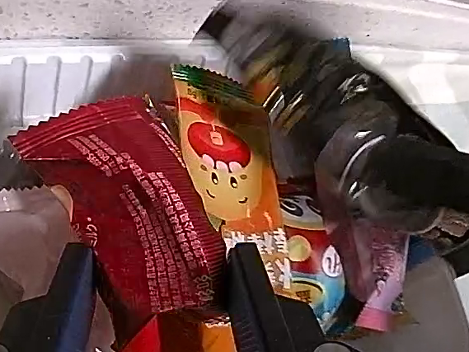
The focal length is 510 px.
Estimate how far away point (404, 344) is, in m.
0.233
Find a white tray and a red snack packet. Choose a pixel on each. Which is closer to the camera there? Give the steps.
White tray: pixel (35, 80), depth ≈ 21.9 cm
Red snack packet: pixel (135, 206), depth ≈ 11.6 cm
Depths: 11.6 < 21.9
Closer to the camera: red snack packet
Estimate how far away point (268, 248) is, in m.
0.165
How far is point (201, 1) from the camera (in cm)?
24.1
